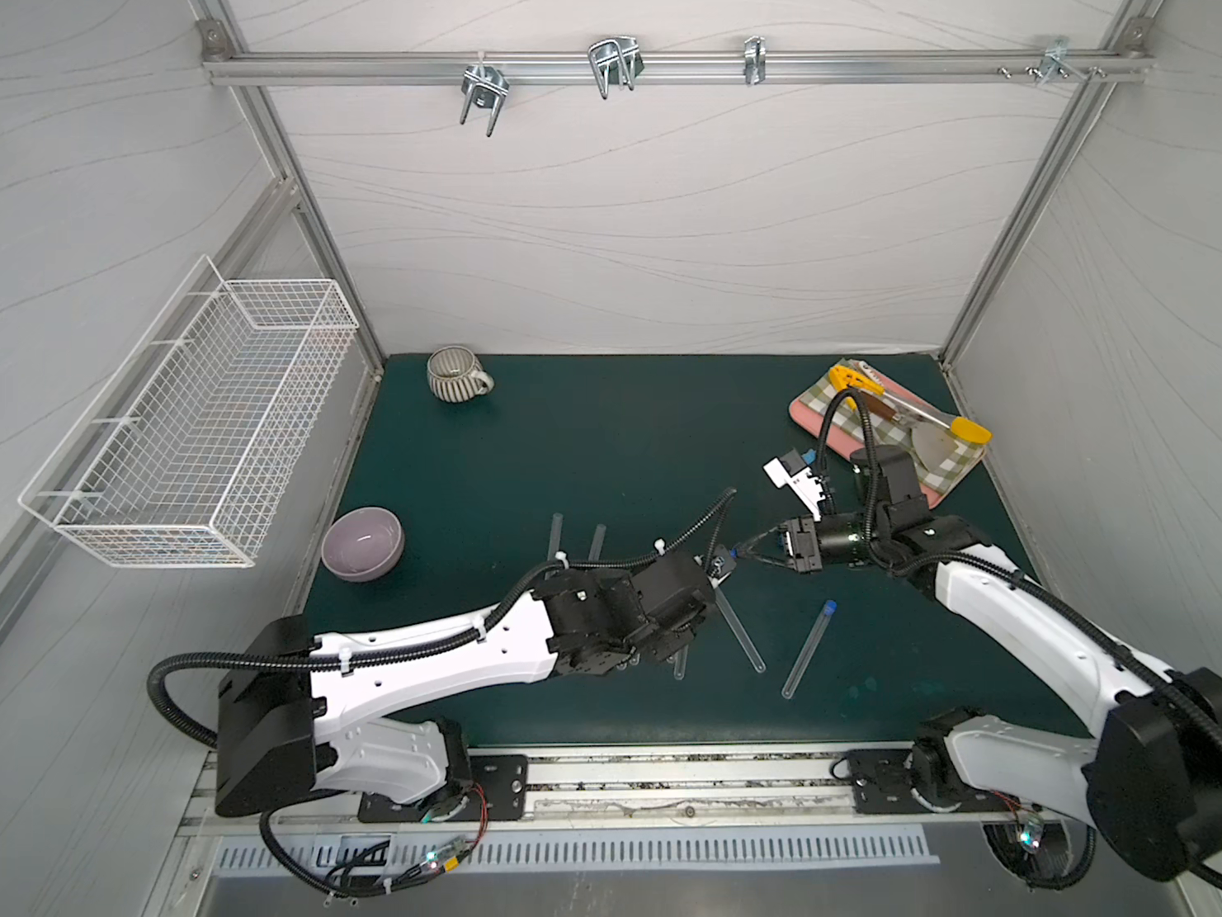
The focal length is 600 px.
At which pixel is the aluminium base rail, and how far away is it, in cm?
(528, 787), 75.4 cm
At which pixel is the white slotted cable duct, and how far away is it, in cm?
(902, 843), 71.7 cm
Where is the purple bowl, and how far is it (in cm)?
(365, 544), 93.8 cm
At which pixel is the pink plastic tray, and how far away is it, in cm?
(907, 390), 116.8 cm
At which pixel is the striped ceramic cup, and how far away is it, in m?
(456, 376), 1.105 m
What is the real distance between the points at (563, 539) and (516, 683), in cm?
46.8
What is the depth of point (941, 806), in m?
0.725
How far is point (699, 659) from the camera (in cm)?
85.1
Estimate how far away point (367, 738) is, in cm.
52.8
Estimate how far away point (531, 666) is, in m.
0.486
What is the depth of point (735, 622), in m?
0.881
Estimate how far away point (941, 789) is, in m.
0.682
